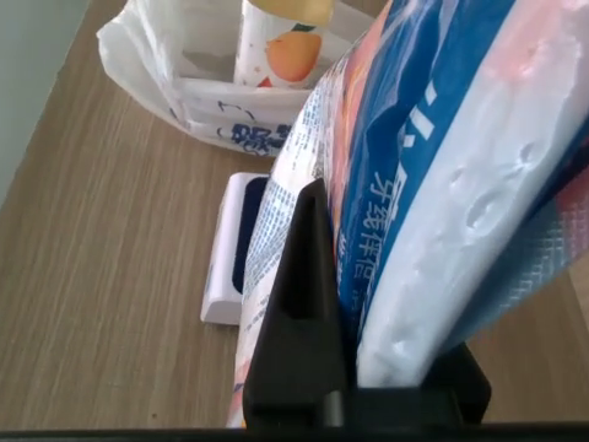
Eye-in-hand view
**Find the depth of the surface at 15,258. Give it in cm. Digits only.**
28.2

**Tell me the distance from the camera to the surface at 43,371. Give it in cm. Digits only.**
25.7

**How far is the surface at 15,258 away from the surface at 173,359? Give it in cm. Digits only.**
13.2

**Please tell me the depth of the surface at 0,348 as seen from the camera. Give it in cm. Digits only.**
25.6

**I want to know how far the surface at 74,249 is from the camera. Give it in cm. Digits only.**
29.5

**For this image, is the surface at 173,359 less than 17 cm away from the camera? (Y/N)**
N.

